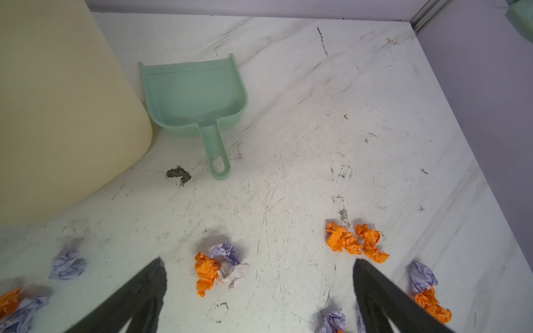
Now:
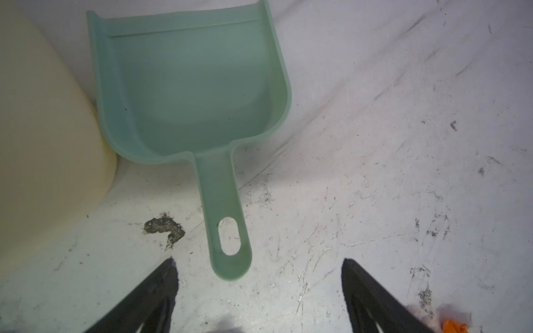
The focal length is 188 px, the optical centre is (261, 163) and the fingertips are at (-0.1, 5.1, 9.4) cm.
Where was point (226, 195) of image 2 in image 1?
[216, 145]
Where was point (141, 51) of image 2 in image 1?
[166, 81]
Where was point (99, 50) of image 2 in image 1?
[145, 80]
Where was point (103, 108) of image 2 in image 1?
[149, 104]
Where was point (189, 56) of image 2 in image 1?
[192, 83]
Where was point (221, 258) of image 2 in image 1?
[214, 174]
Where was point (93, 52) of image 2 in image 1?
[143, 80]
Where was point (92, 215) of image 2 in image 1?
[135, 167]
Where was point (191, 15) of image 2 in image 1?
[192, 64]
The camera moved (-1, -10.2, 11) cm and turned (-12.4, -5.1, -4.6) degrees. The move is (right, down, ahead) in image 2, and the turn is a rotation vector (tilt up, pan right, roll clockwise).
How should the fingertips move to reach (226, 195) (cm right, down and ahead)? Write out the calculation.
In image 1: (216, 145)
Lens distortion: small
Without the rotation = (216, 145) rotated by (12.4, 5.1, 4.6) degrees = (235, 100)
Shift in y = 100 - 195 = -95 px
Pixels from centre = 100 - 163 = -63 px
Depth = (focal length * move down - pixels from centre * move ahead) / shift = (188 * (-10.2) - (-63) * 11) / (-95) = (-1917.6 - (-693)) / (-95) = -1224.6 / (-95) = 12.9 cm
Right of the camera: about -2.5 cm
Down from the camera: about 2.0 cm
Offset = (right, down, depth) - fingertips = (-2.5, 2.0, 12.9) - (-0.1, 5.1, 9.4) = (-2.4, -3.1, 3.5) cm
Is that point where the fingertips would close? no
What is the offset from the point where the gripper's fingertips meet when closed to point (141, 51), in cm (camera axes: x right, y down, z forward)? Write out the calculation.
In image 1: (166, 81)
Lens distortion: small
Without the rotation = (166, 81) rotated by (12.4, 5.1, 4.6) degrees = (184, 24)
Shift in x = 184 - 141 = 43 px
Pixels from centre = 184 - 261 = -77 px
Depth = (focal length * move right - pixels from centre * move ahead) / shift = (188 * (-1) - (-77) * 11) / 43 = (-188 - (-847)) / 43 = 659 / 43 = 15.3 cm
Right of the camera: about -9.8 cm
Down from the camera: about -8.6 cm
Offset = (right, down, depth) - fingertips = (-9.8, -8.6, 15.3) - (-0.1, 5.1, 9.4) = (-9.7, -13.7, 5.9) cm
Is that point where the fingertips would close? no
